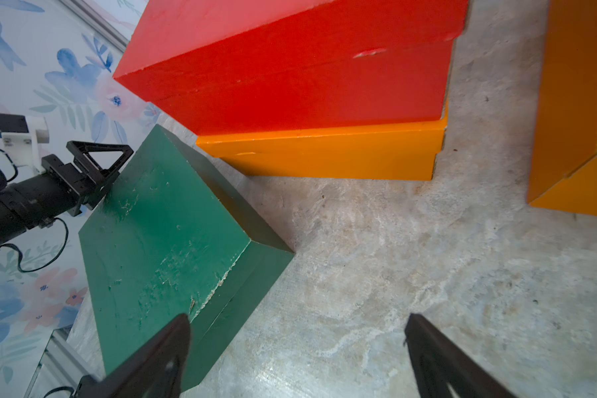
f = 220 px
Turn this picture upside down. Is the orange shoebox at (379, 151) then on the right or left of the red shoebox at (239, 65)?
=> left
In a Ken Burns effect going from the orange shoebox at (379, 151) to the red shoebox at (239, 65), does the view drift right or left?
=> left
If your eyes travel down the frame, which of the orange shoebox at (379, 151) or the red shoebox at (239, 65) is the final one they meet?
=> the orange shoebox
